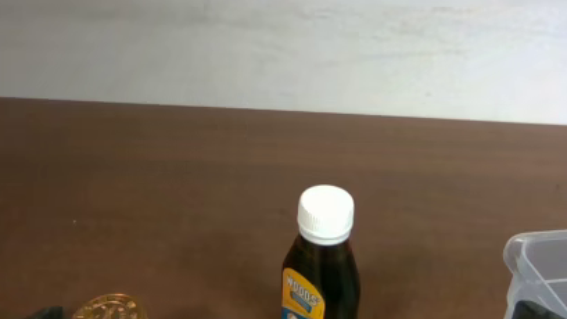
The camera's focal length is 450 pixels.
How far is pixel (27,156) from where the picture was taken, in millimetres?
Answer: 507
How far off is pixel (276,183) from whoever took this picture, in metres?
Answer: 0.46
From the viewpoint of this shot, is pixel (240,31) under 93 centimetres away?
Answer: yes
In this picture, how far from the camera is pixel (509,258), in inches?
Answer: 9
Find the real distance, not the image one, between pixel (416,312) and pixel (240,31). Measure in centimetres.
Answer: 41
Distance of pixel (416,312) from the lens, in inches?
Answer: 12
